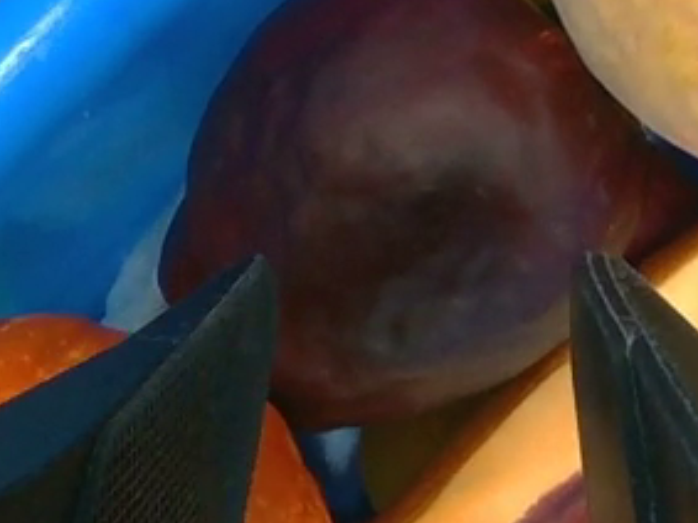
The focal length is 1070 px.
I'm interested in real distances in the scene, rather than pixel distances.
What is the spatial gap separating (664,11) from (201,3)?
6.4 cm

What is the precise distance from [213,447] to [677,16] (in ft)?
0.265

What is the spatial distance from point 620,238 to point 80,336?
0.086 meters

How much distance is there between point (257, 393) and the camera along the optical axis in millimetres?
139

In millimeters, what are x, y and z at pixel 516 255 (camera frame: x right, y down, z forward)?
(26, -1, 164)

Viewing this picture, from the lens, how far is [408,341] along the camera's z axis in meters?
0.168

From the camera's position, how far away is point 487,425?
17.0cm

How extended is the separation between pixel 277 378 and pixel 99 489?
0.304 feet

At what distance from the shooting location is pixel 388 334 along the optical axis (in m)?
0.168

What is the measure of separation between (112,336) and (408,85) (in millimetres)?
59

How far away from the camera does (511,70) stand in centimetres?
15.7

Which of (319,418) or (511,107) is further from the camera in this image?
(319,418)

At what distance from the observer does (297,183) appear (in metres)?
0.161

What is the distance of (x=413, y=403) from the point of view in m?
0.176

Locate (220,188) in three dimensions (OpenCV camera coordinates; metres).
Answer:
(-0.019, -0.012, 0.168)

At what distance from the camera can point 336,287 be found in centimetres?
16.4

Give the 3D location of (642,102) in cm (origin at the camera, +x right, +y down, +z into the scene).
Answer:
(4.3, -2.3, 15.2)

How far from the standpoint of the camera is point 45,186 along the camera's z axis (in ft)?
0.529

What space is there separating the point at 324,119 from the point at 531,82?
0.104 feet
